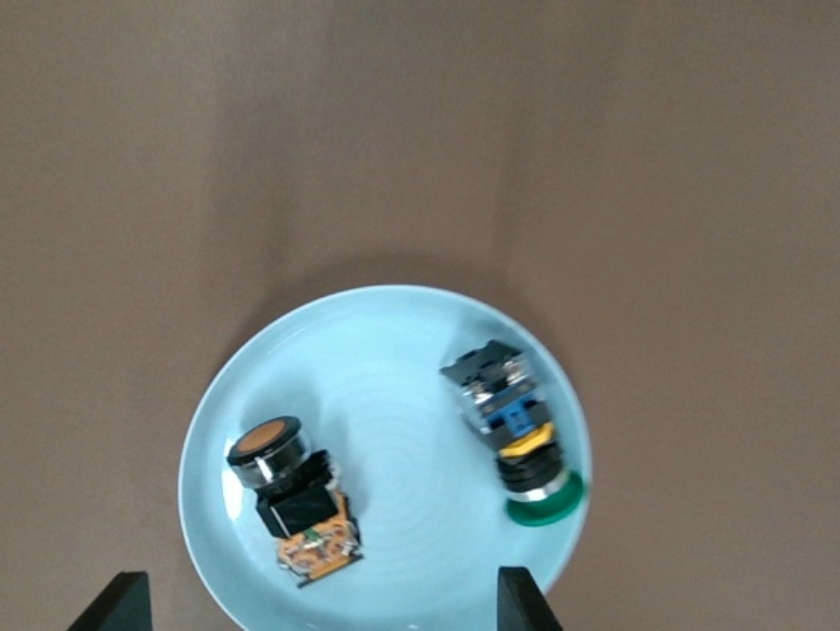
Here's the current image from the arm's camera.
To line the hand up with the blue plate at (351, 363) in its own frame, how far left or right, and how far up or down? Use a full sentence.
Move the gripper 0.2 inches to the right and 2.0 inches up.
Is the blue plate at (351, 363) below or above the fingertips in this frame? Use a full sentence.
The blue plate at (351, 363) appears above the fingertips in the frame.
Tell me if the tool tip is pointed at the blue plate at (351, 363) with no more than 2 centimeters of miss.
No
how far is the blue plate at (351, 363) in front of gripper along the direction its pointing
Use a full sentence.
The blue plate at (351, 363) lies ahead of the gripper tips, along the gripper axis, by 4.2 inches.
